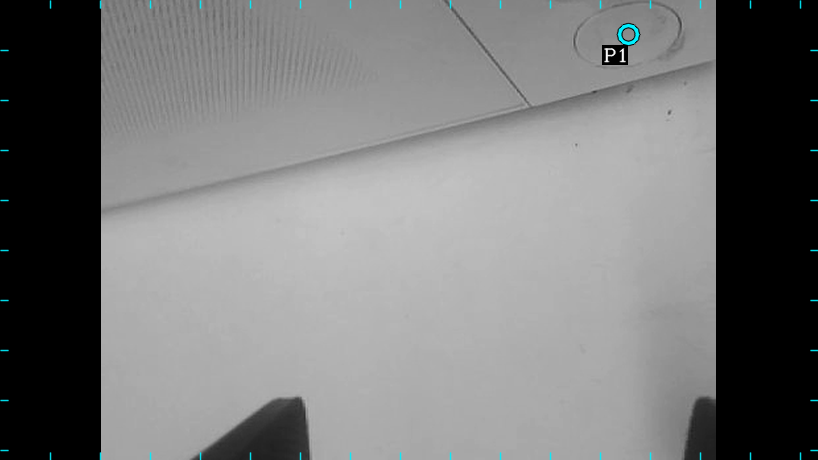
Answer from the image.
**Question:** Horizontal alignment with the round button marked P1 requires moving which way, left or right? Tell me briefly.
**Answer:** Right for the round button marked P1.

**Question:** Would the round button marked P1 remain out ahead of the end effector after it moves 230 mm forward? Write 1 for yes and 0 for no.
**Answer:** 0

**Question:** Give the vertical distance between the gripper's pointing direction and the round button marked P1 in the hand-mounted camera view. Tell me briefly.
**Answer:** Should be 68 mm up.

